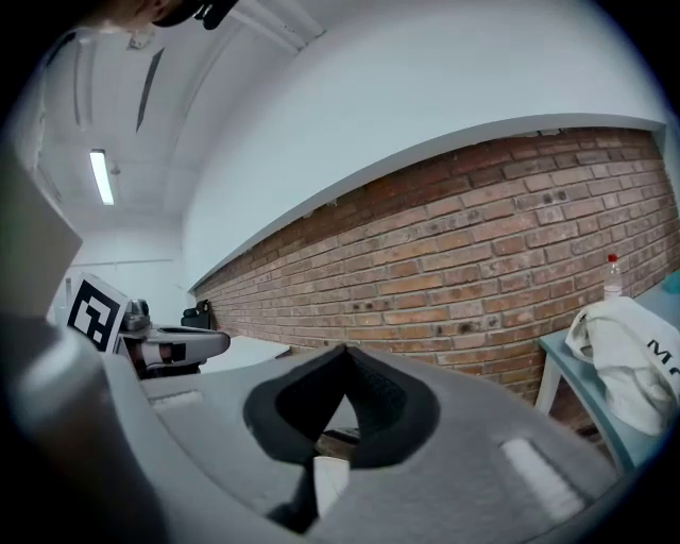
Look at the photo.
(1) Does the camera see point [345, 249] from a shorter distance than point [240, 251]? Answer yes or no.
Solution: yes
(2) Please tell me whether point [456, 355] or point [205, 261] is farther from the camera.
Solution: point [205, 261]
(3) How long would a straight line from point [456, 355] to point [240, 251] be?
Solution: 1330 millimetres
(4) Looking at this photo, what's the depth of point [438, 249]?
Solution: 491 millimetres
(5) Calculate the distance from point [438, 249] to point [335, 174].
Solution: 433 millimetres
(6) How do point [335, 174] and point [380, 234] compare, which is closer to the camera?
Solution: point [335, 174]
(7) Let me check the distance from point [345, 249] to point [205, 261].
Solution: 1663 millimetres
